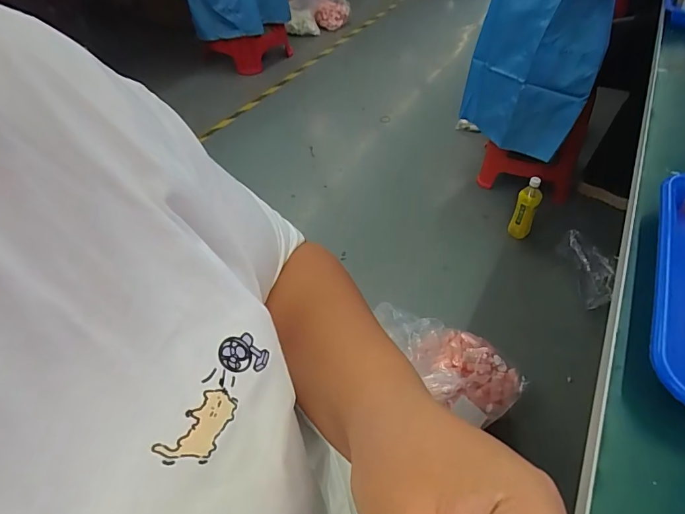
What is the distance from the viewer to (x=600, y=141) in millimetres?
1409

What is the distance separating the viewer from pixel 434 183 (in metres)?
1.775

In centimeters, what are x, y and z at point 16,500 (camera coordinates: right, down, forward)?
(-11.3, 8.5, 15.9)

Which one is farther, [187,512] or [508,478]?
[187,512]

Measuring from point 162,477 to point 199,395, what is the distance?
3.5 centimetres

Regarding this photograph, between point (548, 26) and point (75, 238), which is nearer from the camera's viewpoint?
point (75, 238)

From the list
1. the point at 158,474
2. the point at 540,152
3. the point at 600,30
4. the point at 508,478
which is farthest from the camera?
the point at 540,152

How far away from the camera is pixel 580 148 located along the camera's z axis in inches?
57.12

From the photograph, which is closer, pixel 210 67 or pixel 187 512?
pixel 187 512

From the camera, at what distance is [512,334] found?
1.510 m

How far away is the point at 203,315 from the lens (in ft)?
0.681

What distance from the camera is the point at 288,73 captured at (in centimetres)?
247.4

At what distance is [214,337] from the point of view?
209 mm

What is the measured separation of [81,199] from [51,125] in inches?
1.15

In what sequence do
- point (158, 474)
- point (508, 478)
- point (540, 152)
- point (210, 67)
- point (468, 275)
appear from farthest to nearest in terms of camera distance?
point (210, 67) > point (468, 275) > point (540, 152) > point (158, 474) > point (508, 478)

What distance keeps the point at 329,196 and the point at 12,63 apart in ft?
5.368

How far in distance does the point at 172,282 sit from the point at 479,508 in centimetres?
16.0

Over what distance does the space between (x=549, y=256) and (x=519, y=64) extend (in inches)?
24.06

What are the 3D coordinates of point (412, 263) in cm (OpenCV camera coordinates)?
(29.5, 3.0, 175.6)

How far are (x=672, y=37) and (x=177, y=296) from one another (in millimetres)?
857

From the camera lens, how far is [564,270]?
1353 mm

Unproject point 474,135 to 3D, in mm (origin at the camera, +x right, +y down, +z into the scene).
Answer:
(602, -546, 1908)

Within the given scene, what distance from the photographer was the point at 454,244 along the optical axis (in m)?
1.641
